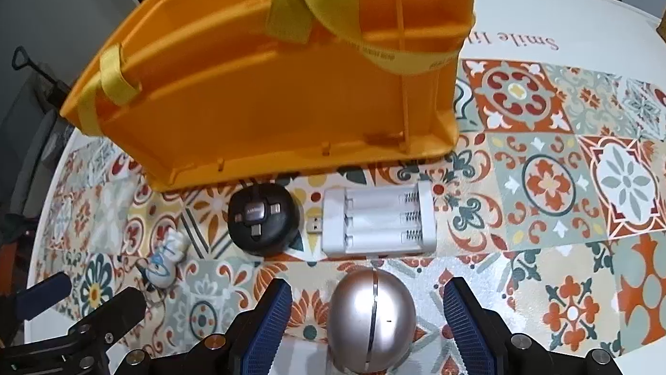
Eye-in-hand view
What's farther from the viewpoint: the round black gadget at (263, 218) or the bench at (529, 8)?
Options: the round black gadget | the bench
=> the bench
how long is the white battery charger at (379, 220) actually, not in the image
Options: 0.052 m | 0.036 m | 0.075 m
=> 0.075 m
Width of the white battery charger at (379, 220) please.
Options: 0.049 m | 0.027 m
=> 0.049 m
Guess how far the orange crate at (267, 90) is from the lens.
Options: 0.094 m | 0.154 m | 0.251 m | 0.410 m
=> 0.154 m
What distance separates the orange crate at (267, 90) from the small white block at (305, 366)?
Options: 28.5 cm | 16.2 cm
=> 16.2 cm
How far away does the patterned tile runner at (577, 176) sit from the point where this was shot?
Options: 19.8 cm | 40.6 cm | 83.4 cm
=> 19.8 cm
